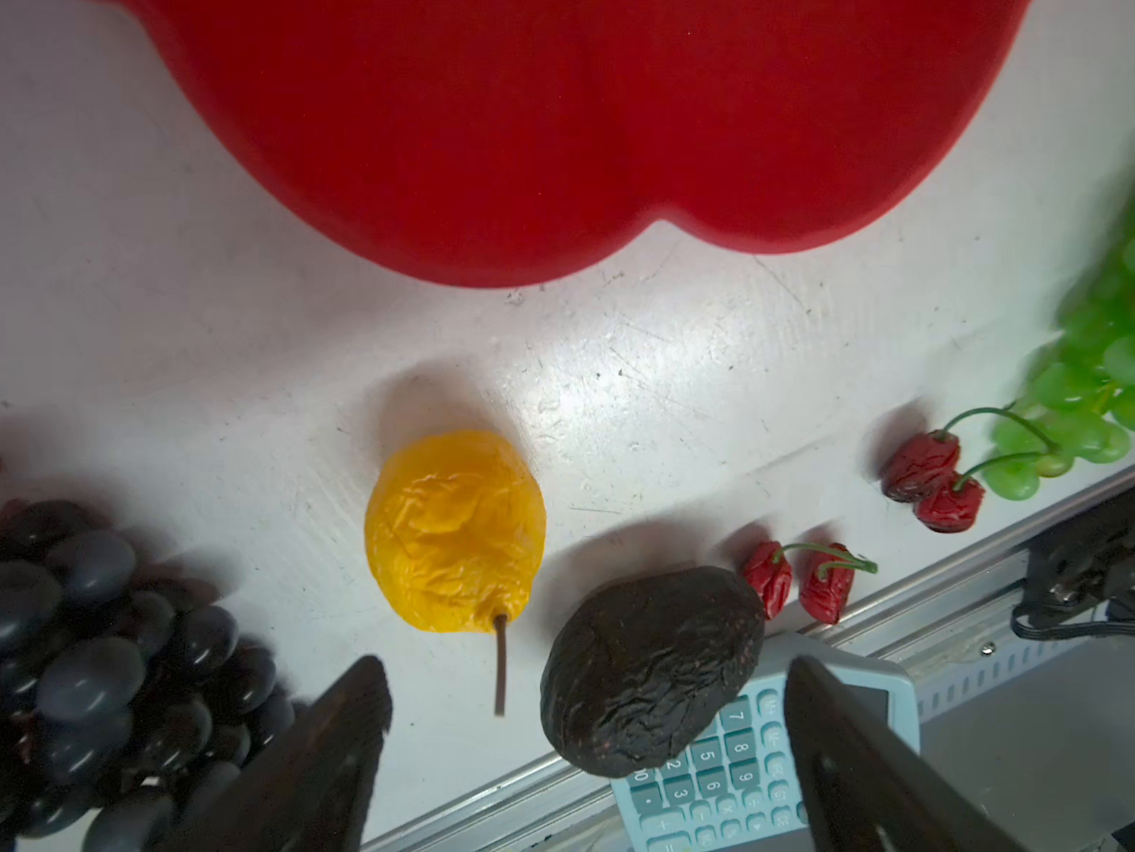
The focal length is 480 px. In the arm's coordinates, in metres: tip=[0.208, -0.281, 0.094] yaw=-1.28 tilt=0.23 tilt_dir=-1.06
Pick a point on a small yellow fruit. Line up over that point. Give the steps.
Small yellow fruit: pixel (454, 514)
Going straight down, the gripper lands at: (542, 540)
Error right in the image ≈ -0.023 m
Error up in the image ≈ 0.011 m
Image right, in the arm's axes = (cos(yaw), sin(yaw)) = (cos(-1.28), sin(-1.28)) = (0.287, -0.958)
Image up, in the arm's axes = (-sin(yaw), cos(yaw)) = (0.958, 0.287)
Move = error right × image right + error up × image up = -0.023 × (0.287, -0.958) + 0.011 × (0.958, 0.287) = (0.004, 0.025) m
New position = tip + move = (0.208, -0.281) + (0.004, 0.025) = (0.212, -0.256) m
Distance to move = √(0.004² + 0.025²) = 0.025 m
Lined up before the move (within 0.02 m)? 0.025 ≥ 0.02, so no
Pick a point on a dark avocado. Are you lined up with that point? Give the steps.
Dark avocado: pixel (655, 649)
Going straight down, the gripper lands at: (542, 540)
Error right in the image ≈ 0.038 m
Error up in the image ≈ -0.052 m
Image right, in the arm's axes = (cos(yaw), sin(yaw)) = (cos(-1.28), sin(-1.28)) = (0.287, -0.958)
Image up, in the arm's axes = (-sin(yaw), cos(yaw)) = (0.958, 0.287)
Move = error right × image right + error up × image up = 0.038 × (0.287, -0.958) + (-0.052) × (0.958, 0.287) = (-0.039, -0.051) m
New position = tip + move = (0.208, -0.281) + (-0.039, -0.051) = (0.169, -0.332) m
Distance to move = √((-0.039)² + (-0.051)²) = 0.064 m
Lined up (within 0.02 m)? 0.064 ≥ 0.02, so no
